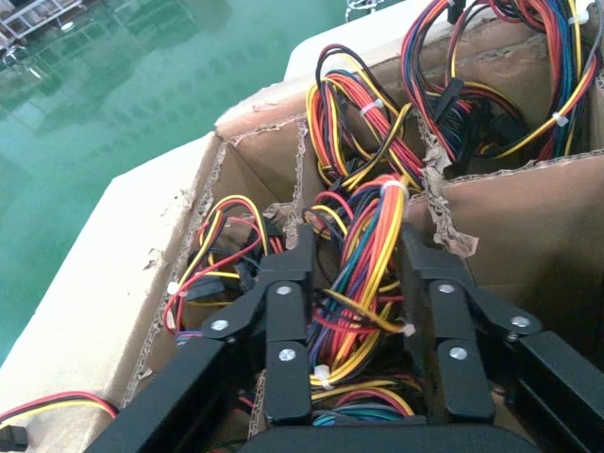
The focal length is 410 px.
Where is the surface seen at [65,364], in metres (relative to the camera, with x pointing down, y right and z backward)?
(0.080, -0.136, -0.245)

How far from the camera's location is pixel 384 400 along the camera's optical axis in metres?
0.146

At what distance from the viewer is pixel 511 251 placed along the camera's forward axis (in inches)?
8.90

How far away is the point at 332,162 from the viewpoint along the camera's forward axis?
0.724 ft

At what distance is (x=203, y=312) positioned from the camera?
24.3cm

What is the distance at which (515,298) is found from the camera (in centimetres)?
26.3

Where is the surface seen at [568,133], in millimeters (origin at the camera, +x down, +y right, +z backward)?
(-49, 140, -206)

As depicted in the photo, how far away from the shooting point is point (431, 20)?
234 mm

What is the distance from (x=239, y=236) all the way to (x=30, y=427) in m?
0.149

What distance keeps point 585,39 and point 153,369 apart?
28.2 cm

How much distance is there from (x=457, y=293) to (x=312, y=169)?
0.577 ft

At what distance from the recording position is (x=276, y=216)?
0.825 feet

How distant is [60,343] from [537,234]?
28.8 centimetres

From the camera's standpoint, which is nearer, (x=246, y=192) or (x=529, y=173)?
(x=529, y=173)

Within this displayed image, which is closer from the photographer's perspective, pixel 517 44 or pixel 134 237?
pixel 517 44

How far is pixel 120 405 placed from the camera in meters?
0.211

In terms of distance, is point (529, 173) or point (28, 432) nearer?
point (529, 173)
